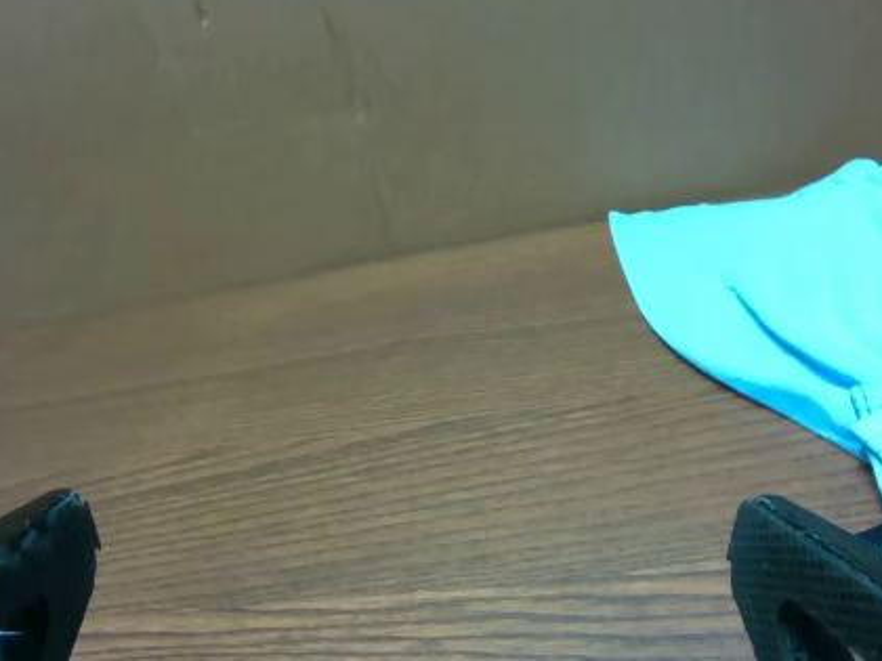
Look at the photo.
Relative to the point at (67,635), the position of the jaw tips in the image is higher.
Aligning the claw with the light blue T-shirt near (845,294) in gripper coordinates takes 26.1 centimeters to the right and 10.7 centimeters down.
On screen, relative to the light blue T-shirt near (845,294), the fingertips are lower.
